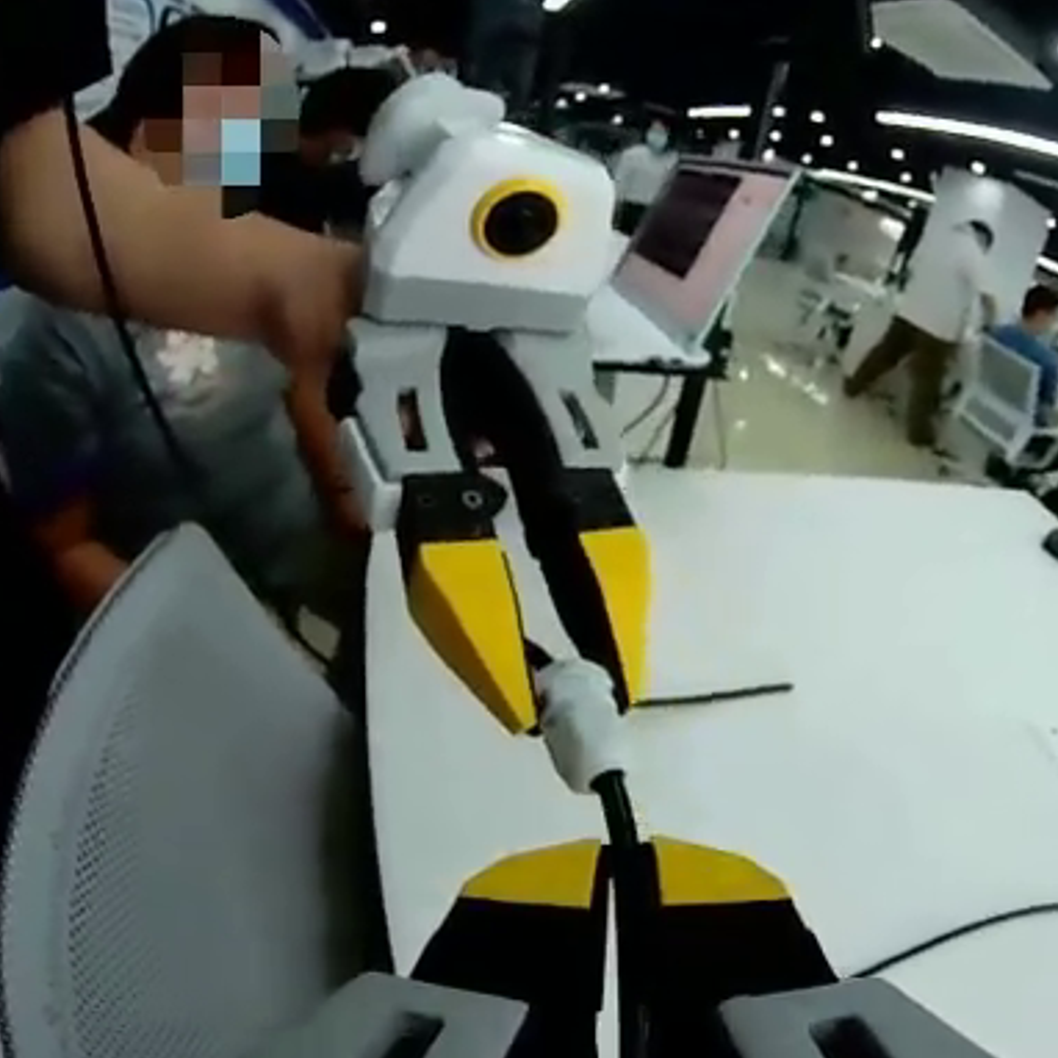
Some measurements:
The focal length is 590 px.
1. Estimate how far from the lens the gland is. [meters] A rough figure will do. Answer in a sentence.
I'd say 0.13 m.
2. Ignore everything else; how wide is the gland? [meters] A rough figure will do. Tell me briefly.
About 0.02 m.
